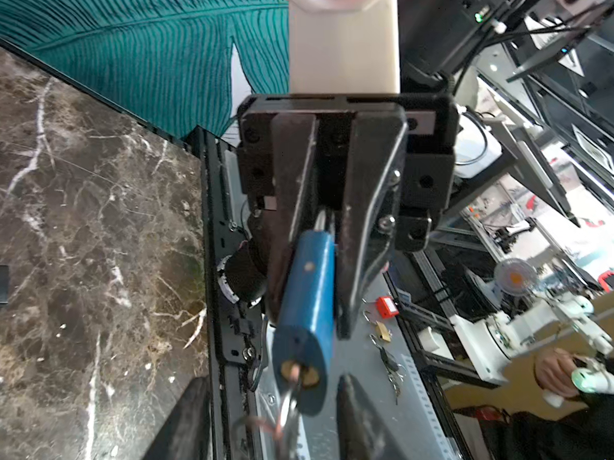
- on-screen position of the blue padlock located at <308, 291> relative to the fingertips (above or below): above
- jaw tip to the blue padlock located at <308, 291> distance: 2.8 centimetres
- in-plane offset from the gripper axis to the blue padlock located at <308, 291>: right: 1.1 centimetres, then up: 2.3 centimetres
